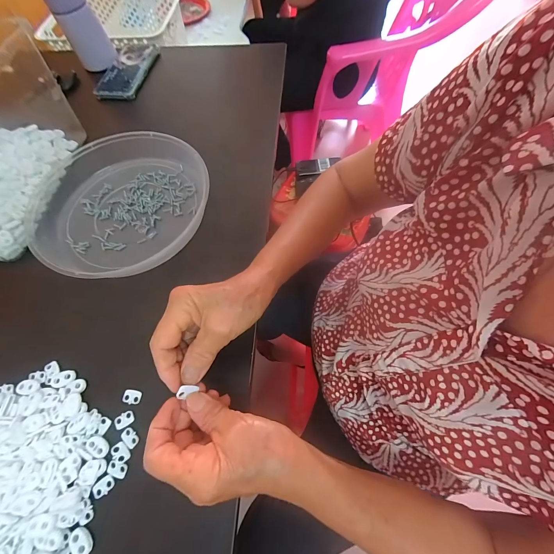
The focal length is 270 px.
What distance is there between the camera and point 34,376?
29.4 cm

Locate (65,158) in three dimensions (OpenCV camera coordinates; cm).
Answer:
(-33.9, -19.0, 43.0)

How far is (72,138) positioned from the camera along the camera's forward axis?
1.557 feet

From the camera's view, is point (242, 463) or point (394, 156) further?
point (394, 156)

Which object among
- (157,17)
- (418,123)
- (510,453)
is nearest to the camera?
(510,453)

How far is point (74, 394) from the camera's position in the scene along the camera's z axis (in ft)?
0.92

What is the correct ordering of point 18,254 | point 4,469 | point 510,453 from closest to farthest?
point 510,453 < point 4,469 < point 18,254

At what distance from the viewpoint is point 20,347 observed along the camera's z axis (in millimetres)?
317

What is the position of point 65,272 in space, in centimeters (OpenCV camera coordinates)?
(-24.6, -0.5, 31.2)

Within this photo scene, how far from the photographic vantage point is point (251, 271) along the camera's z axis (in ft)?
0.82

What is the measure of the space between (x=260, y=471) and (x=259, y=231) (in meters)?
0.29

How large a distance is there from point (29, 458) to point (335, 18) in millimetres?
1228

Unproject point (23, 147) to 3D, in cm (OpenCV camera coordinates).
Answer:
(-40.9, -21.0, 43.3)

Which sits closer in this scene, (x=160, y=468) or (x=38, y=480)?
(x=160, y=468)

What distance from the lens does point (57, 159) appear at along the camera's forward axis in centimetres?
42.2

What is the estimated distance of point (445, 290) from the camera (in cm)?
20.0

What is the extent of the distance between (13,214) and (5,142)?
199 mm

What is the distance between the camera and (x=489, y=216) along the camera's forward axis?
17.3 centimetres

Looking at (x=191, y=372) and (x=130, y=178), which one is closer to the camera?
(x=191, y=372)

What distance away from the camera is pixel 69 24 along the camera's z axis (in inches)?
18.71

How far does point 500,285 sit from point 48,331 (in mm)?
425

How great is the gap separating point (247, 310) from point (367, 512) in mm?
176

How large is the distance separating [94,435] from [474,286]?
1.167 feet
